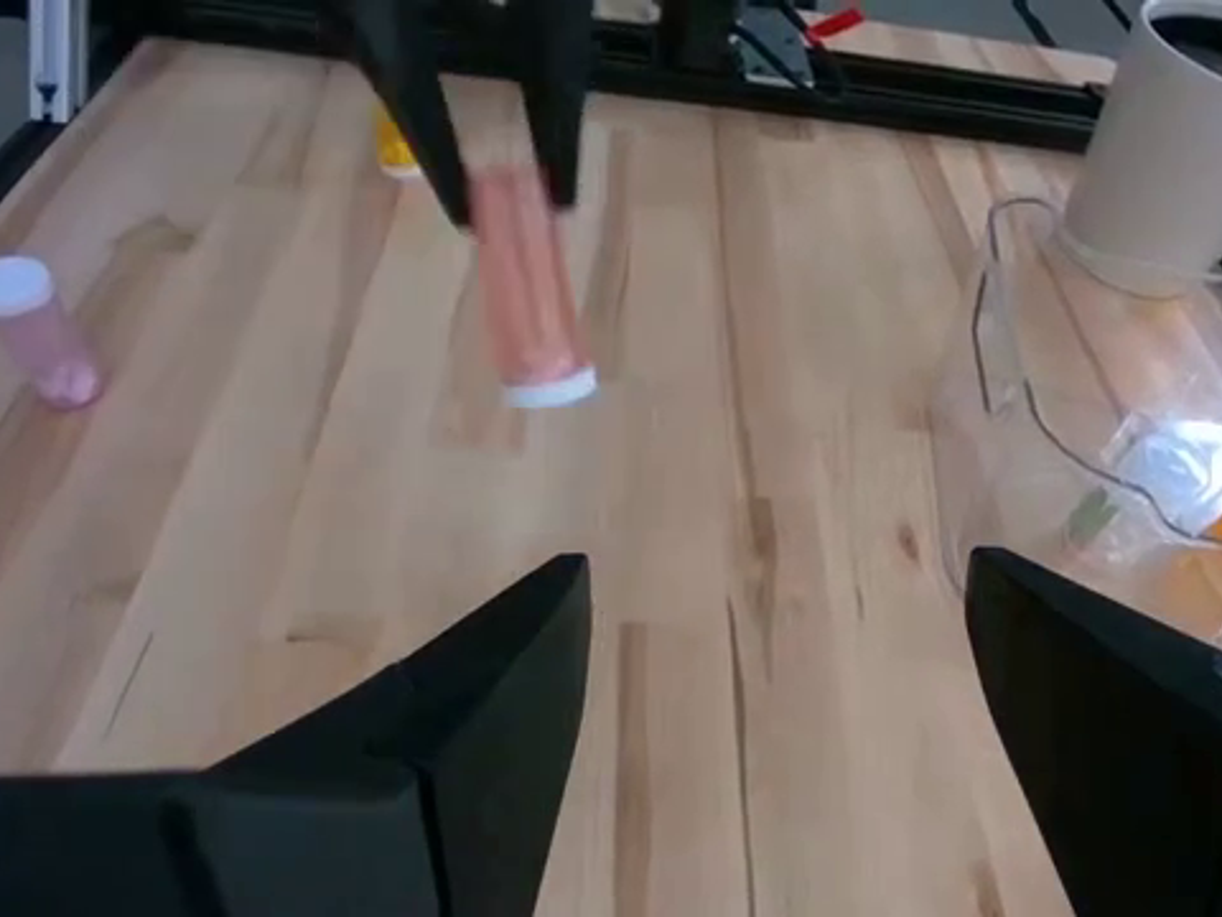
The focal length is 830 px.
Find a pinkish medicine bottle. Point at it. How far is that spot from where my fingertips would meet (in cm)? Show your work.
Where the fingertips would meet: pixel (796, 593), depth ~ 10.9 cm
Pinkish medicine bottle: pixel (6, 289), depth ~ 30.7 cm
Forward = object depth - fingertip depth = 30.7 - 10.9 = 19.8 cm
Right of the fingertips ~ -27.6 cm
Down from the fingertips ~ -7.9 cm
Total distance = sqrt(forward**2 + right**2 + down**2) = sqrt(19.8**2 + (-27.6)**2 + (-7.9)**2) = 34.9 cm
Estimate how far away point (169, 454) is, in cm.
34.1
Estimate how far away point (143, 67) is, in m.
0.519
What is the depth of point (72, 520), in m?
0.315
